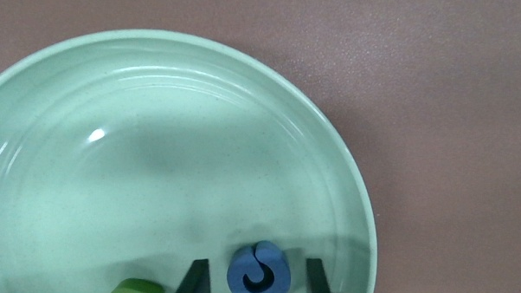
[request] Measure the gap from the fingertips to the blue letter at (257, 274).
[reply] 2 millimetres
